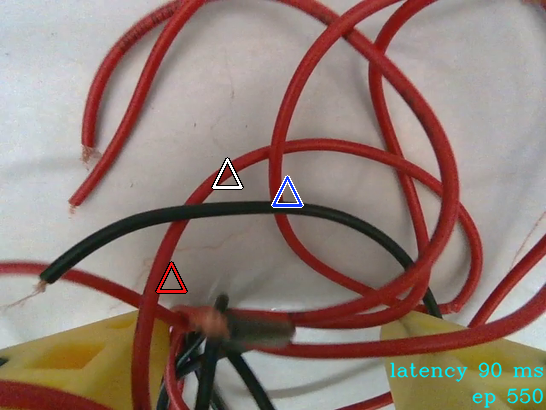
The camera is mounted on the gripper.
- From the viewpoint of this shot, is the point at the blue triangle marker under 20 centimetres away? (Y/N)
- Y
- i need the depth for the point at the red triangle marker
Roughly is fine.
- About 10 centimetres from the camera.
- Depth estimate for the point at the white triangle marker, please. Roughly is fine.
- The camera is 9 centimetres from the point at the white triangle marker.
